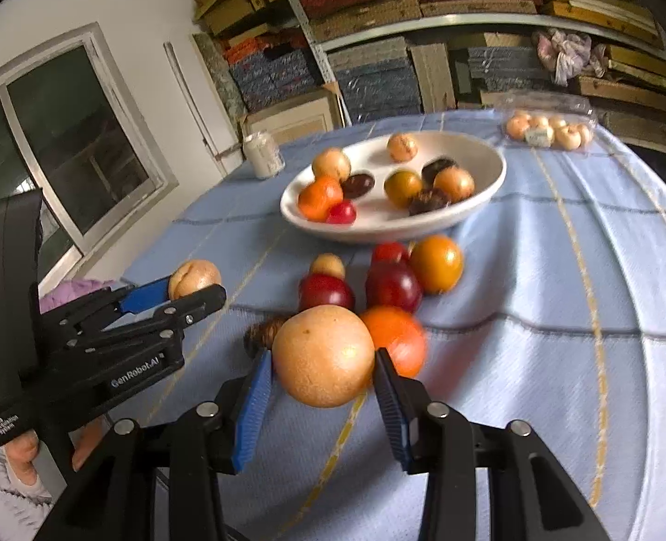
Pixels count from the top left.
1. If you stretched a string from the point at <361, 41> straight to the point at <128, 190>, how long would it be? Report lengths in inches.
54.3 inches.
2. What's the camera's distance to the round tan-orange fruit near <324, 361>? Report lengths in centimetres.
10.3 centimetres.
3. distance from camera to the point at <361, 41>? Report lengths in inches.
40.6 inches.
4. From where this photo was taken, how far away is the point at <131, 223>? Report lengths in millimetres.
1075 millimetres.
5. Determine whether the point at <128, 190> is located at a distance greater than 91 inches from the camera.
No.
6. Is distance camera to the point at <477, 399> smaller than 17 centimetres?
Yes.
